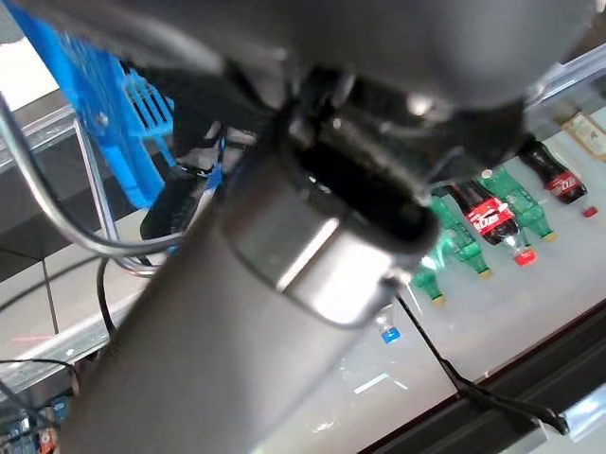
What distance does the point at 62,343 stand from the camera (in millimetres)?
474

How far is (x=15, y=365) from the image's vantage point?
476 mm

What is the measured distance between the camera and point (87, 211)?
2.258 feet

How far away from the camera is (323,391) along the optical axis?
63.1cm

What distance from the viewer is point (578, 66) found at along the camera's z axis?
0.490 m

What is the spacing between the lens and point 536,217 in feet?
2.052

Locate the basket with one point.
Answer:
[99,89]

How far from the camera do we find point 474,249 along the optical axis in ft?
2.084

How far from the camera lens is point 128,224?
2.372ft
